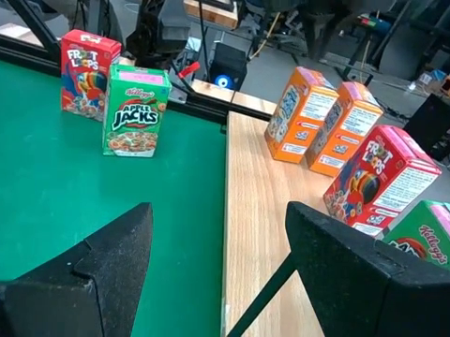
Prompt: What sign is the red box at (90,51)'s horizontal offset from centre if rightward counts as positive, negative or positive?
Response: Negative

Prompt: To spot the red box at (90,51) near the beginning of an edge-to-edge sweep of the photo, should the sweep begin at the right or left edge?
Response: Left

